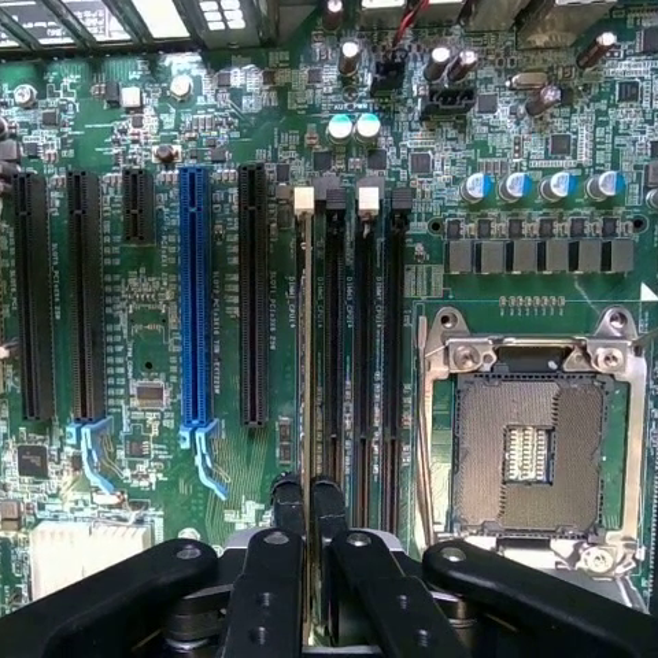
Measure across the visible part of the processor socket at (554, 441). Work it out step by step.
True span ≈ 7.8 cm
Endpoints: (416, 441), (644, 441)
Span in the image = 644 - 416 = 228 px
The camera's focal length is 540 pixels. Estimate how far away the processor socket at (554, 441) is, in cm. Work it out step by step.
Depth = focal length · true span / span in the image = 540 · 7.8 / 228 = 18.5 cm
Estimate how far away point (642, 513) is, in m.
0.186
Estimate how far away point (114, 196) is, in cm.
19.7
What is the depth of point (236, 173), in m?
0.192
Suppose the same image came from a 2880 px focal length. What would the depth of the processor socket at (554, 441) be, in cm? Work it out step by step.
Depth = focal length · true span / span in the image = 2880 · 7.8 / 228 = 98.5 cm
